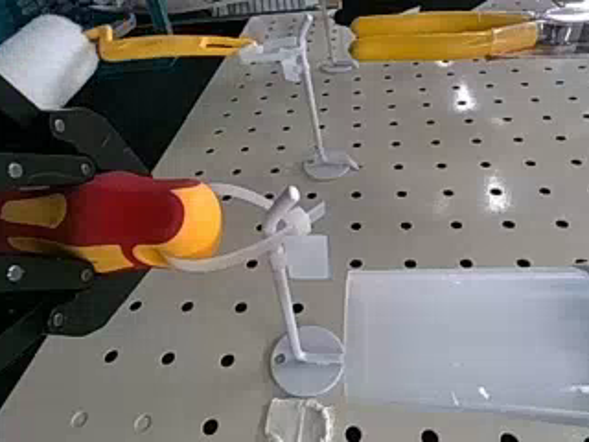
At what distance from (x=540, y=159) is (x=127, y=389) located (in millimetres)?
280

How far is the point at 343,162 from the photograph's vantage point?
0.918ft

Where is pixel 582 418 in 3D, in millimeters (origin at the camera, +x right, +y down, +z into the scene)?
(55, 38, 73)

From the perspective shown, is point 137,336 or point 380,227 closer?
point 137,336

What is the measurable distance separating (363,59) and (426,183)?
0.093 m

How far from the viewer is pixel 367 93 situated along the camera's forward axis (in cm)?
36.1

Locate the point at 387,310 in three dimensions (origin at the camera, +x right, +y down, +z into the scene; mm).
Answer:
(19, 19, 82)

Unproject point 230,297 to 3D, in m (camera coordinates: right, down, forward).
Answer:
(-0.033, 0.040, 0.212)

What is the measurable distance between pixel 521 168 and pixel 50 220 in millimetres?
263

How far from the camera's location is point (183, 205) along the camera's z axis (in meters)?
0.117

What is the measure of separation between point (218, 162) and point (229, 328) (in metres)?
0.149

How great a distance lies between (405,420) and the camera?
0.512 feet

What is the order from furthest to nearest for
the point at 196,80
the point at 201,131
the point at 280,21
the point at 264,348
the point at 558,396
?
the point at 280,21
the point at 196,80
the point at 201,131
the point at 264,348
the point at 558,396

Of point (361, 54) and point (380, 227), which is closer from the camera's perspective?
point (361, 54)

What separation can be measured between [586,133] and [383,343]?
0.288 meters

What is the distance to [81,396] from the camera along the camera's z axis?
0.599ft

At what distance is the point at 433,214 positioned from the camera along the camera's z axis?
0.237 m

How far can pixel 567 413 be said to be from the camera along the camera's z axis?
0.240 feet

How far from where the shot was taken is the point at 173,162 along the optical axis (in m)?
0.317

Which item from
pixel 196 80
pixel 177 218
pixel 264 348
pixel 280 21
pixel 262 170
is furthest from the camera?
pixel 280 21

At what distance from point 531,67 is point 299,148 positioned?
0.239 m

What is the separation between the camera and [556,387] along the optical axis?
0.072 metres
